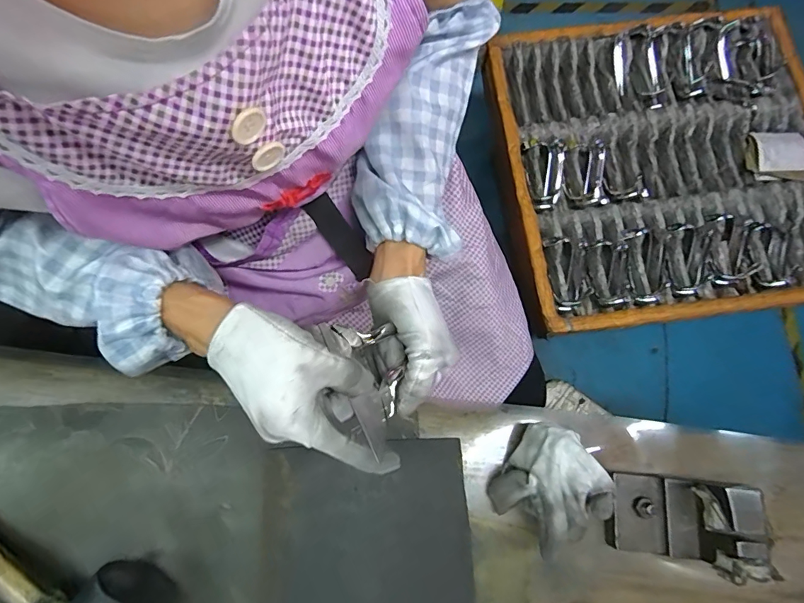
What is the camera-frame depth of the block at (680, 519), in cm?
35.8
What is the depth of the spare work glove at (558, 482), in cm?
36.6
